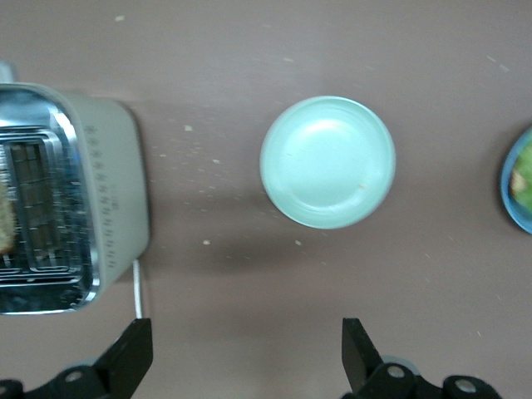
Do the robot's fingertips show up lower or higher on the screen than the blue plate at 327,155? lower
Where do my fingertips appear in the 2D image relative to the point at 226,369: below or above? above
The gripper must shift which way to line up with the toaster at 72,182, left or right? left
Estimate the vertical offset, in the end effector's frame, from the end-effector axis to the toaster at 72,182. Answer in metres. 0.069 metres up
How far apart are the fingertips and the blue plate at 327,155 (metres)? approx. 0.376 metres
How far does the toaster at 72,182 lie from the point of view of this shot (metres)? approx. 0.325 metres
